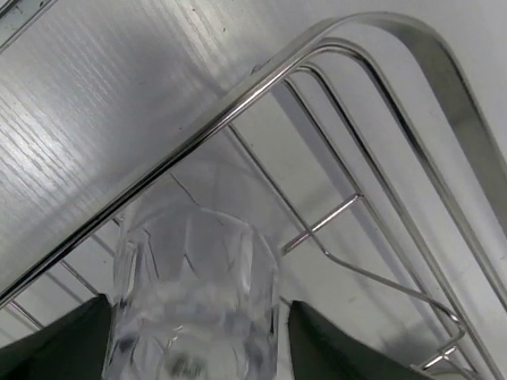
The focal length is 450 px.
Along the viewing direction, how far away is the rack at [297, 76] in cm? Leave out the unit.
19.3

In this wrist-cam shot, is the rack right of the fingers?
yes

